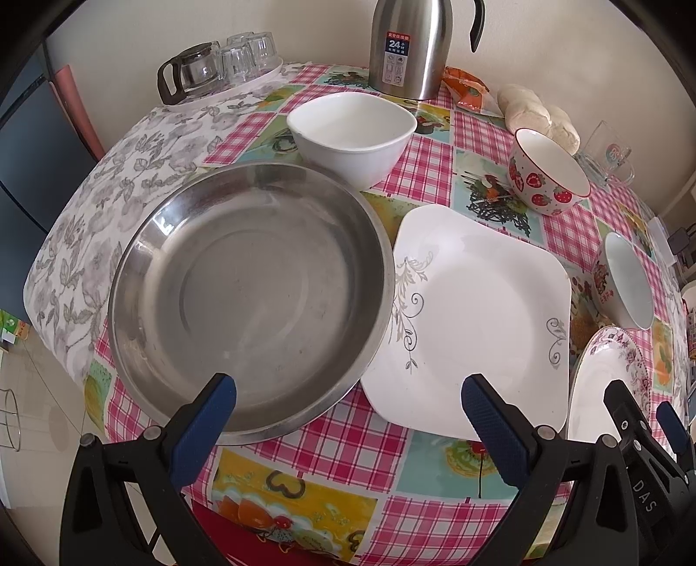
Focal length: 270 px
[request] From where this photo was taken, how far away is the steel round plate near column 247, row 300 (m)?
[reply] 0.197
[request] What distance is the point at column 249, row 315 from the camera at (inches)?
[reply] 7.6
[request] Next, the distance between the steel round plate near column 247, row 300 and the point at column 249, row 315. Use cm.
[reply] 1.3
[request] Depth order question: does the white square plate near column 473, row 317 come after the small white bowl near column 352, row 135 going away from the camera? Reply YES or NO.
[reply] NO
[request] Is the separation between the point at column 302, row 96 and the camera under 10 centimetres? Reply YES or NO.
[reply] NO
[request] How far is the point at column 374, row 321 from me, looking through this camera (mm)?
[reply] 159
